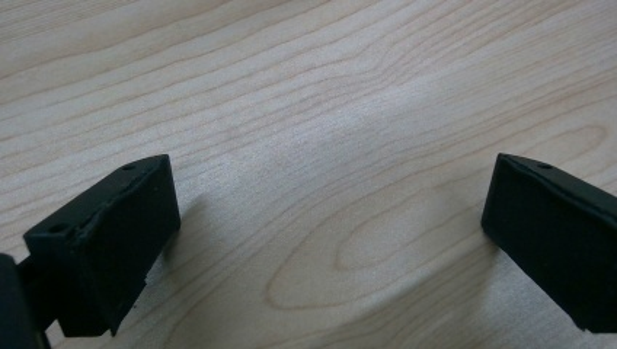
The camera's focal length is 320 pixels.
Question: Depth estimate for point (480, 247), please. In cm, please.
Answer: 10.0

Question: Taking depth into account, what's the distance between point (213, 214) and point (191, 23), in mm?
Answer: 82

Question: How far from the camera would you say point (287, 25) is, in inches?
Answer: 5.2

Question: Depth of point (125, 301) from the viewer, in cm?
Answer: 6.4

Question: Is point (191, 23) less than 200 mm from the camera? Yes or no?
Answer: Yes.

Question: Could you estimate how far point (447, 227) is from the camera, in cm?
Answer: 10.2

